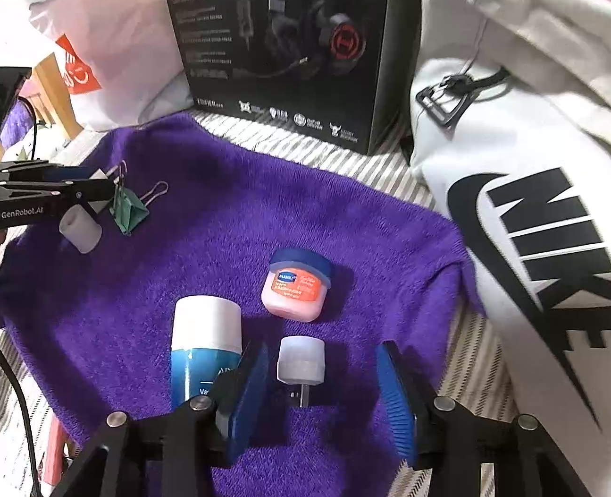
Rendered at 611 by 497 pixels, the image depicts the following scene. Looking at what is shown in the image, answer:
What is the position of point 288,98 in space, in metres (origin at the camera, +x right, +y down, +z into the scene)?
(-0.016, -0.129, 0.226)

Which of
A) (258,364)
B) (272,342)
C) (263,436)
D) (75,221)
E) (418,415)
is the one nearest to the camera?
(418,415)

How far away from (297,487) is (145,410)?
9.7 cm

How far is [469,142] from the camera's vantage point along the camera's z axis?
0.436ft

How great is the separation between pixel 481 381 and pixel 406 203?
115 mm

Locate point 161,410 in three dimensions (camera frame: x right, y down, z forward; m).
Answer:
(-0.085, 0.090, 0.133)

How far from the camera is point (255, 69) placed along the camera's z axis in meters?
0.21

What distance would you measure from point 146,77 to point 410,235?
305 millimetres

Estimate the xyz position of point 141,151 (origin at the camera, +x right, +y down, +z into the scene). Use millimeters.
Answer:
(-148, -90, 223)

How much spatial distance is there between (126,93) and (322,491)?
383mm

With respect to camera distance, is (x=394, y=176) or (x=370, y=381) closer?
(x=370, y=381)

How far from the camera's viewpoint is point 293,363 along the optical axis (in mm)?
125

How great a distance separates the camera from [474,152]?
12.9 centimetres

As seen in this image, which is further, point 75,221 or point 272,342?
point 75,221

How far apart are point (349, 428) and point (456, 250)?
10.6 cm

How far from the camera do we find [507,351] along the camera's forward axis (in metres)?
0.12

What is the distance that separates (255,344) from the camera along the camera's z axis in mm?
109

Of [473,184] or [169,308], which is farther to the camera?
[169,308]

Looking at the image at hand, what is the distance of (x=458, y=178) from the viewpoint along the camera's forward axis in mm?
142

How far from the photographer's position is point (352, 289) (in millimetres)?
165

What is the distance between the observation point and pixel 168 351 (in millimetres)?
151

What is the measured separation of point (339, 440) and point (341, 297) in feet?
0.26

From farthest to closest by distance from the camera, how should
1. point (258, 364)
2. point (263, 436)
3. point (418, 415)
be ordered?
point (263, 436), point (258, 364), point (418, 415)
